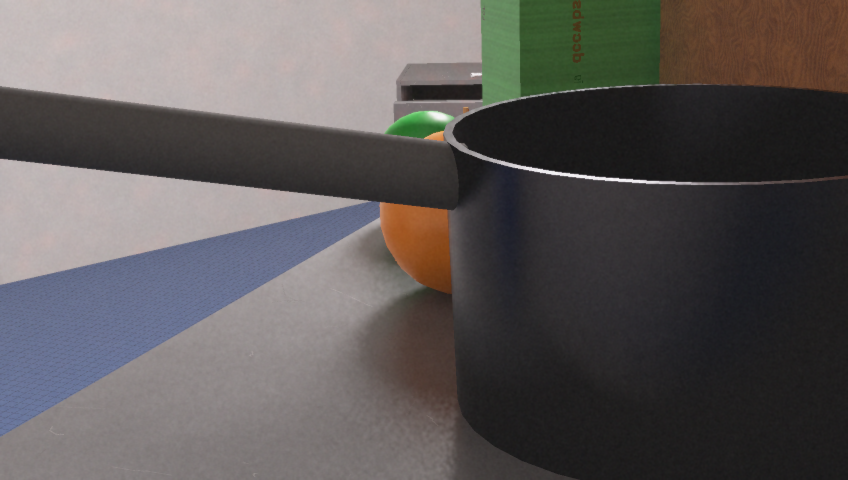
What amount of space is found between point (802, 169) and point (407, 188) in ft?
0.573

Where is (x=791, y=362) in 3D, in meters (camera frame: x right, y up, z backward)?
(0.105, -0.035, -0.401)

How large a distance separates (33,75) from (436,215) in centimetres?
315.5

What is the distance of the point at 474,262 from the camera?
1.455 feet

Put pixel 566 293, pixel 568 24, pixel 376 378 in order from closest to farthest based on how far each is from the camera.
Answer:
pixel 566 293
pixel 376 378
pixel 568 24

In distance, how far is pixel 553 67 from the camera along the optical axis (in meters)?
0.744

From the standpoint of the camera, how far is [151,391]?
509mm

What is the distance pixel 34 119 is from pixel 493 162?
0.138 meters

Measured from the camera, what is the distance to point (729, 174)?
1.801 ft

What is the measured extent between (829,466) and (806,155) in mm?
156

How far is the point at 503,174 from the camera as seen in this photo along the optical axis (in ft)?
1.374

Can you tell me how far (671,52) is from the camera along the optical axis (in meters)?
0.738

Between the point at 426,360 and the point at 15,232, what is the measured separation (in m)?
3.231

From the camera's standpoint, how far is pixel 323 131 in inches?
17.38

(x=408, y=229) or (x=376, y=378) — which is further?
(x=408, y=229)

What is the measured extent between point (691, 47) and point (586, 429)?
1.110 feet

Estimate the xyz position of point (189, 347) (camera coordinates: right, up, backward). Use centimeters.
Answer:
(-9.2, -4.2, -55.3)

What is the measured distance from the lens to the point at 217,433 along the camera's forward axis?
1.542ft

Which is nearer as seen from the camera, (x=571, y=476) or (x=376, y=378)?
(x=571, y=476)

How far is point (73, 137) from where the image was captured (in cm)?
42.2

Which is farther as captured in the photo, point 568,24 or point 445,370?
point 568,24

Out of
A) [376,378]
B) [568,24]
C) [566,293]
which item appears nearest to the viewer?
[566,293]

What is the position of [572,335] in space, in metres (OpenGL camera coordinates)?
(0.044, -0.028, -0.415)
